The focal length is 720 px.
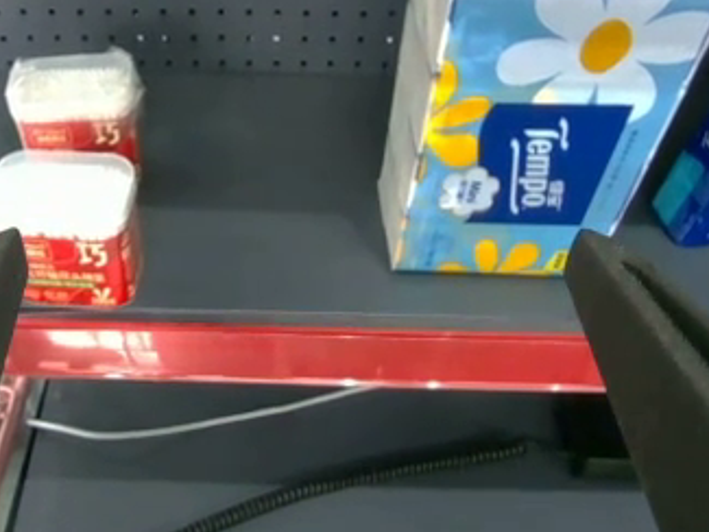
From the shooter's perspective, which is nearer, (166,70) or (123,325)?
(123,325)

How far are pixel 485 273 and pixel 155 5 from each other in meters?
0.37

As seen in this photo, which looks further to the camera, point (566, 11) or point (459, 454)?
point (459, 454)

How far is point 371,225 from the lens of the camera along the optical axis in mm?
554

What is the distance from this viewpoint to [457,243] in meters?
0.50

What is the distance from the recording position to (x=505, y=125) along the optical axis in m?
0.43

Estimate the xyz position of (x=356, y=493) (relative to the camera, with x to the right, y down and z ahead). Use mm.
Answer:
(0, 270, 859)

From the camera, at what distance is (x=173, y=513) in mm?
808

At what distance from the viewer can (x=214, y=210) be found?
54.7 centimetres

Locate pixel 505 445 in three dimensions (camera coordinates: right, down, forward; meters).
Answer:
(0.178, 0.219, 0.914)

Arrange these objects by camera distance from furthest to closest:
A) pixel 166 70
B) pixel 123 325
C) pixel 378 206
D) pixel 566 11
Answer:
1. pixel 166 70
2. pixel 378 206
3. pixel 123 325
4. pixel 566 11

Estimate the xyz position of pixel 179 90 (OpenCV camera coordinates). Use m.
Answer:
(-0.162, -0.162, 0.655)

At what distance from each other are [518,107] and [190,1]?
0.35 metres

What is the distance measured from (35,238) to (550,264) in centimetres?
34.0

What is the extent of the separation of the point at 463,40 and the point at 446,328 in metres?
0.19

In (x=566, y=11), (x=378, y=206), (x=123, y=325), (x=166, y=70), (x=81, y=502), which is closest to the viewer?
(x=566, y=11)

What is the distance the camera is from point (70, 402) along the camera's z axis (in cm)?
88.4

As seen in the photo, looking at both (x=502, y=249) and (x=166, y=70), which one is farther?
(x=166, y=70)

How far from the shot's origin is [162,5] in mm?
634

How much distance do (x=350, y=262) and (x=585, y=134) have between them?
0.17 meters

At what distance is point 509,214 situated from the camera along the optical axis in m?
0.48

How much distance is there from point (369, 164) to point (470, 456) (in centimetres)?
44.0

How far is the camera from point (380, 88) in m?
0.69
